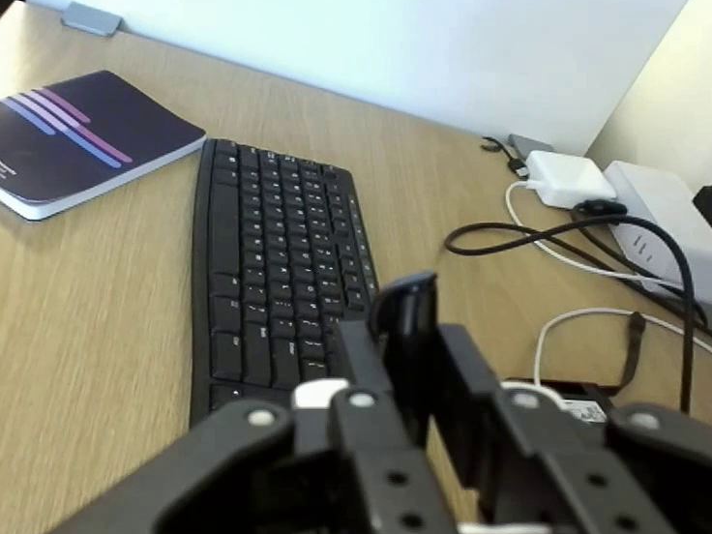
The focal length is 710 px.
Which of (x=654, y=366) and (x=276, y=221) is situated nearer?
(x=276, y=221)

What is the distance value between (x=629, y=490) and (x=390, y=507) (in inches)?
1.29

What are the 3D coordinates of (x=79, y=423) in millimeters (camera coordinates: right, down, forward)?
(-151, 86, 373)

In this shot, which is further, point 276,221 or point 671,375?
point 671,375

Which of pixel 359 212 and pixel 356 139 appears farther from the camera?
pixel 356 139

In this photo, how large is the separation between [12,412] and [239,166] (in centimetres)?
31.3

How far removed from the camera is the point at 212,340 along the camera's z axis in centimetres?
43.9

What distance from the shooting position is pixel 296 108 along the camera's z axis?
787 millimetres

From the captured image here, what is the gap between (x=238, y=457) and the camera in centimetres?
10.7

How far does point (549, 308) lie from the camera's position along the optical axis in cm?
65.9

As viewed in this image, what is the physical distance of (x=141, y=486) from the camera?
0.098 metres

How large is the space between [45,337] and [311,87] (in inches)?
20.62

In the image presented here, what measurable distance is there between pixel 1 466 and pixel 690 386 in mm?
556

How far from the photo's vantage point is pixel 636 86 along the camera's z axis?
105.7cm

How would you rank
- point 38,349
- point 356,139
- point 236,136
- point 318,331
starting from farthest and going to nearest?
point 356,139, point 236,136, point 318,331, point 38,349

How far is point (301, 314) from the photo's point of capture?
49.2 centimetres

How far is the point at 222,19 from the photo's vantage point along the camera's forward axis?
2.637 feet

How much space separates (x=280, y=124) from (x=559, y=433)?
65.8 centimetres

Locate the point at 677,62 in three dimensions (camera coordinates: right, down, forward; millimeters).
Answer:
(417, -268, 991)

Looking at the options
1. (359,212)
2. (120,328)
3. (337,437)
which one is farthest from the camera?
(359,212)

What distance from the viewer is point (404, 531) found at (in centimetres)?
8.7

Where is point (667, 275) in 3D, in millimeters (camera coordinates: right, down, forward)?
(310, 9, 753)

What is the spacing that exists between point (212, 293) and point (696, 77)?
75.3 cm
